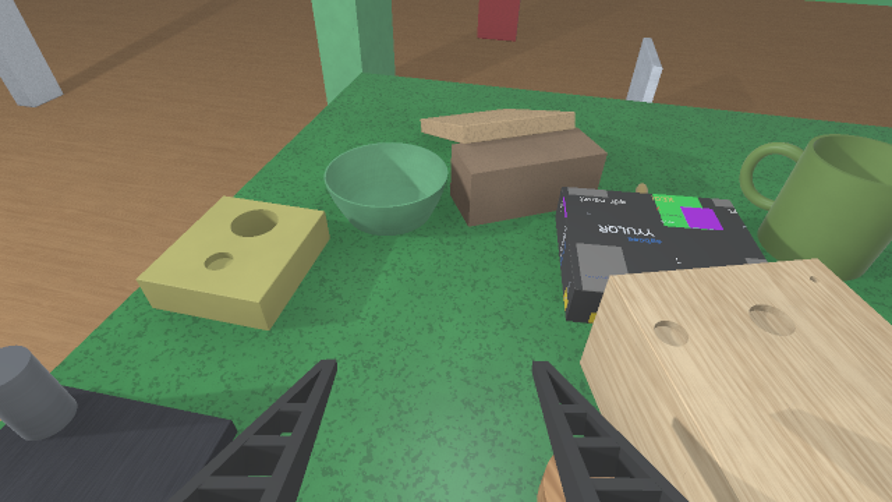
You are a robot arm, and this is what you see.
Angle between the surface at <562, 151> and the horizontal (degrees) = 0
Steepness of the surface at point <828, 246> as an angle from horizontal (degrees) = 90
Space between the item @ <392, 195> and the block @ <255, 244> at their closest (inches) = 0.5
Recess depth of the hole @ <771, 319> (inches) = 0.2
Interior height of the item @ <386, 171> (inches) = 1.5
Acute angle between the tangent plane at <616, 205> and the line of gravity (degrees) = 90
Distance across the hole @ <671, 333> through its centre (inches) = 0.6
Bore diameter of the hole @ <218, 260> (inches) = 0.8
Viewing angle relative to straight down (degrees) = 49
